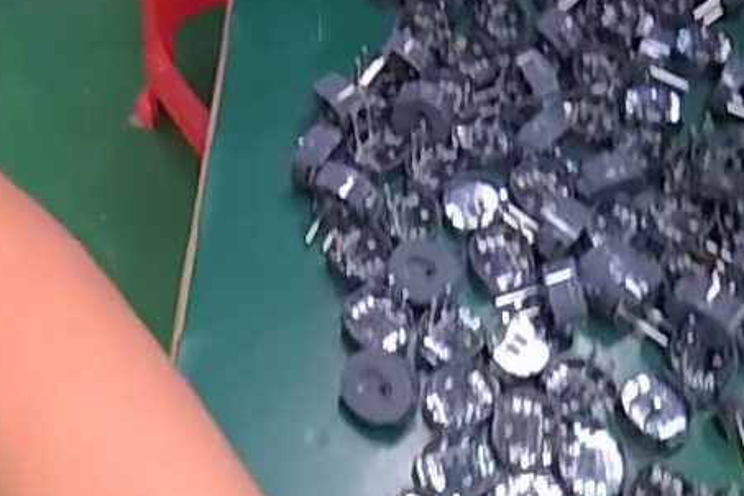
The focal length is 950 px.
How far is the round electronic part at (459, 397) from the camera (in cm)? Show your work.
Edge pixels: (421, 396), (495, 396)
True size ≈ 2.8 cm
Size in the image = 495 - 421 = 74 px
Depth = focal length · true size / size in the image = 950 · 2.8 / 74 = 35.9 cm
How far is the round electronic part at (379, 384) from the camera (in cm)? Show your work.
Edge pixels: (378, 348), (378, 429)
True size ≈ 3.1 cm
Size in the image = 429 - 348 = 81 px
Depth = focal length · true size / size in the image = 950 · 3.1 / 81 = 36.4 cm
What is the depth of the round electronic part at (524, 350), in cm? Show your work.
Edge pixels: (502, 325), (546, 367)
True size ≈ 2.4 cm
Size in the image = √((546 - 502)² + (367 - 325)²) = 61 px
Depth = focal length · true size / size in the image = 950 · 2.4 / 61 = 37.4 cm
